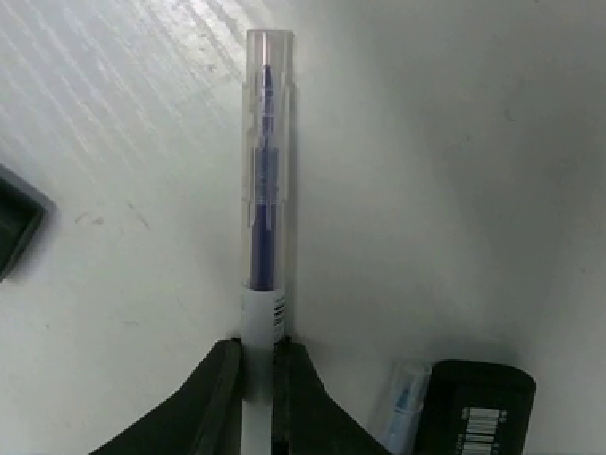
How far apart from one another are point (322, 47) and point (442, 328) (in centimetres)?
6.8

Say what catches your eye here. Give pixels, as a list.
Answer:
- clear blue-ink pen (268, 170)

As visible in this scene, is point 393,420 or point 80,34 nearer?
point 80,34

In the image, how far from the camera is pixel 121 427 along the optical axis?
6.18 inches

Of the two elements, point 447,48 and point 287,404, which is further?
point 447,48

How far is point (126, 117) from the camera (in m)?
0.132

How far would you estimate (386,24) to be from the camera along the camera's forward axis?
0.410ft

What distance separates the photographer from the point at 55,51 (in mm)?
129

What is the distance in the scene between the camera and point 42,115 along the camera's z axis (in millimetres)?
133

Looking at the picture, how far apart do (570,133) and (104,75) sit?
9.6cm

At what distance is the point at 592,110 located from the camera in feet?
0.421

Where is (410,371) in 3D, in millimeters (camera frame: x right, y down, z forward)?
(26, 34, 148)

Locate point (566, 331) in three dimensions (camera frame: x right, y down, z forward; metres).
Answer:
(0.061, 0.024, 0.143)

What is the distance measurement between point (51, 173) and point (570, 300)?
0.119 m

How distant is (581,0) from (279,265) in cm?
7.9

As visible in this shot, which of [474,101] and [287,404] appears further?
[474,101]

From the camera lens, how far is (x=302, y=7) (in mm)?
125

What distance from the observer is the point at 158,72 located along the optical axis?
12.9 cm
